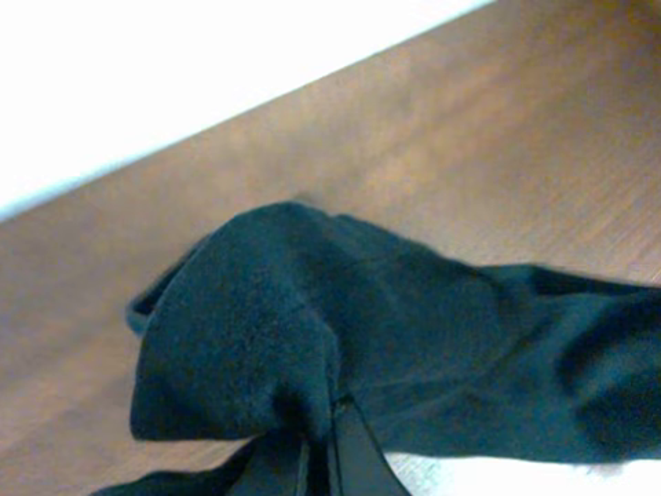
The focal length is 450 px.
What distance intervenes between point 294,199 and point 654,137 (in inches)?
17.70

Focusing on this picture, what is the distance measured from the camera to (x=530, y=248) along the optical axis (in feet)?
1.400

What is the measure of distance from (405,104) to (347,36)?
0.086m

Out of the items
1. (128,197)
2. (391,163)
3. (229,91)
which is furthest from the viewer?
(391,163)

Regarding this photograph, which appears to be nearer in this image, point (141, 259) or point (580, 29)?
point (141, 259)

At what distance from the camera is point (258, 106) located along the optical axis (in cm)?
40.8

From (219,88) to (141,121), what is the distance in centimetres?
6.9

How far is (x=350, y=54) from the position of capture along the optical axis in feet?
1.469

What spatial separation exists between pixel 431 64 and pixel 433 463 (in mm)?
390

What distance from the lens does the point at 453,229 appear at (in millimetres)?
413

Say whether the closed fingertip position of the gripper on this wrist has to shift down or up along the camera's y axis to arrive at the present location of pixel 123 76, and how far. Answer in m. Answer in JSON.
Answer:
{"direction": "up", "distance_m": 0.147}

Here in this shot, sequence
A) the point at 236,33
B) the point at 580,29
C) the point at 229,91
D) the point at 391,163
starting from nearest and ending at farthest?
the point at 236,33 < the point at 229,91 < the point at 391,163 < the point at 580,29

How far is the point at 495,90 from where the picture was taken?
0.492 m

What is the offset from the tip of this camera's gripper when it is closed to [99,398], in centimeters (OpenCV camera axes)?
(-15.2, 6.7, 19.9)

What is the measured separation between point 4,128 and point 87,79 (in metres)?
0.057

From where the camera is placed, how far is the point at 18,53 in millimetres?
231

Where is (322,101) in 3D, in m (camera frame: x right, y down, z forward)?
(-0.007, -0.140, 0.428)

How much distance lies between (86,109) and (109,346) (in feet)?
0.530

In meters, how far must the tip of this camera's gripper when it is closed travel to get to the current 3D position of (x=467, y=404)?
0.242

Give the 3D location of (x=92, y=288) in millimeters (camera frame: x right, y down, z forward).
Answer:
(-171, 29, 318)

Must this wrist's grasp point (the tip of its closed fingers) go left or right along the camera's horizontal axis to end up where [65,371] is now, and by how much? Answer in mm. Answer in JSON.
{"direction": "left", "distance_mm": 175}

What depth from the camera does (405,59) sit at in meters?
0.475

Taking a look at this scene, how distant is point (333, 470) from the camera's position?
0.061 m

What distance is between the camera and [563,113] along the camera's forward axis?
0.507m

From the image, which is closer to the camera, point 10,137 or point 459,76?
point 10,137

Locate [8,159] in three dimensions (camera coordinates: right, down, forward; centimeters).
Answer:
(-21.1, -5.8, 28.7)

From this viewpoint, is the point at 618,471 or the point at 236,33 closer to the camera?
the point at 236,33
